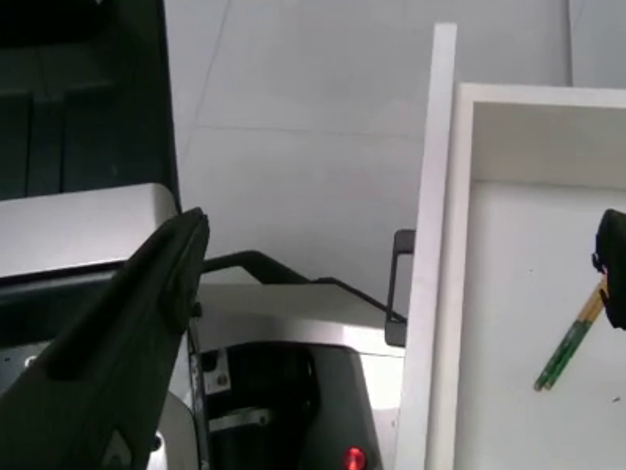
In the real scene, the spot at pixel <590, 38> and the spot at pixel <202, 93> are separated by 74 cm, point to point.
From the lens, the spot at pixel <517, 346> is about 44 cm away.
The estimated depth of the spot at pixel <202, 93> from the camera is 107 cm.
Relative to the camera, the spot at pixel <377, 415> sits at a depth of 57 cm.
